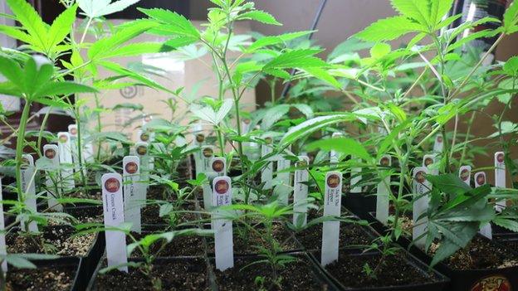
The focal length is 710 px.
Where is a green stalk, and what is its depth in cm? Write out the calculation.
Location: (21, 147)
Endpoints: (18, 200), (26, 98)
Span in pixels = sqrt((26 - 18)^2 + (200 - 98)^2) = 102 px
Real span: about 8.9 cm
Distance from the camera = focal length * real span / span in pixels = 710 * 8.9 / 102 = 62.0 cm
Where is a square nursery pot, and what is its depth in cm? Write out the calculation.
Location: (247, 244)
Endpoints: (207, 242), (301, 244)
Span in pixels = sqrt((301 - 207)^2 + (244 - 242)^2) = 94 px
Real span: about 9.5 cm
Distance from the camera = focal length * real span / span in pixels = 710 * 9.5 / 94 = 71.8 cm
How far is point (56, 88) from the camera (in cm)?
57.1
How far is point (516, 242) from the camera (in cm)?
74.7
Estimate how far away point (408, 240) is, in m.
0.726
